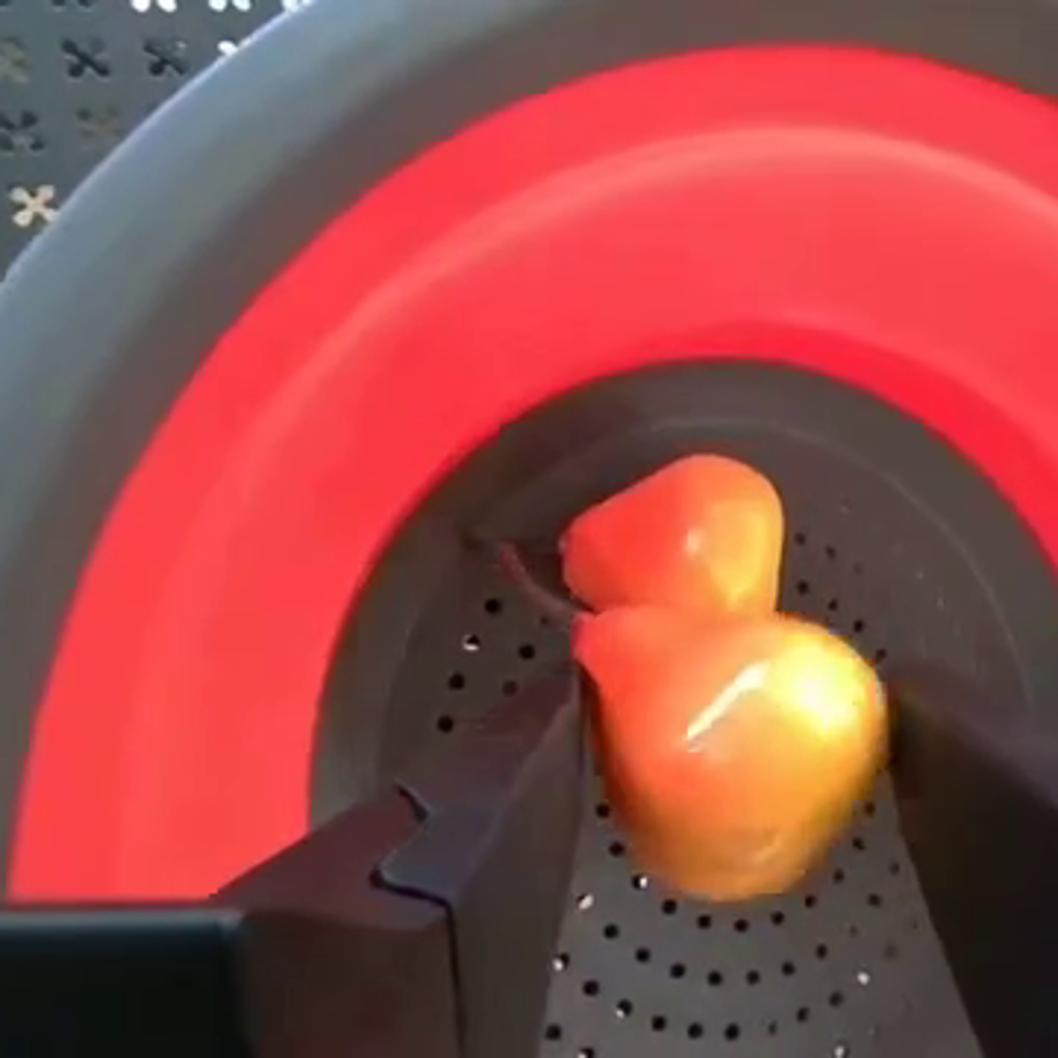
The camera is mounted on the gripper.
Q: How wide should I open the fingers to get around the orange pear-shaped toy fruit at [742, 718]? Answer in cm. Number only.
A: 2.7
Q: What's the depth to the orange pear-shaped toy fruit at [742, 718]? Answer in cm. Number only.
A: 8.6
